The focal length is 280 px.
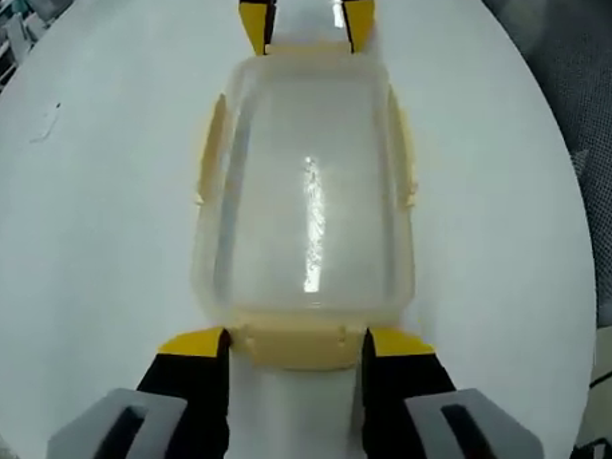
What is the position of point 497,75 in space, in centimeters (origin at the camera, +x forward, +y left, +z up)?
(18.8, -17.8, 13.6)

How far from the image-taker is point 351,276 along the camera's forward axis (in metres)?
0.148

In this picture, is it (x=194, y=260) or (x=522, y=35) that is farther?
(x=522, y=35)

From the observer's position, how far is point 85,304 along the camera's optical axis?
17.4cm

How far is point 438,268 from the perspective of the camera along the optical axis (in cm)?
15.3

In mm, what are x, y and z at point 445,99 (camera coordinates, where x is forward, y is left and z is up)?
(186, -110, 99)

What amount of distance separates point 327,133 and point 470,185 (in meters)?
0.102

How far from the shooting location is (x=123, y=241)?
7.27 inches

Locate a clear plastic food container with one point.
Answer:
[306,208]

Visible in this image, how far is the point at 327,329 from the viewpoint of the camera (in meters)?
0.117

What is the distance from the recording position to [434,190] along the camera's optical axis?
167 mm

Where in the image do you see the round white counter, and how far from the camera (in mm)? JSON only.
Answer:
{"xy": [89, 208], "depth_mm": 200}

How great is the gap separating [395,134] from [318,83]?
6.9 cm

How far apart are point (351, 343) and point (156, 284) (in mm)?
133

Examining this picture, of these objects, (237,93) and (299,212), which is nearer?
(299,212)

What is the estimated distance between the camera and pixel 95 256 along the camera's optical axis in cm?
18.5

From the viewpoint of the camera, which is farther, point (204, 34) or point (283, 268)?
point (204, 34)

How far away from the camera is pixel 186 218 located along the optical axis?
0.183m

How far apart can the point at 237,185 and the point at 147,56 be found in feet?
0.813
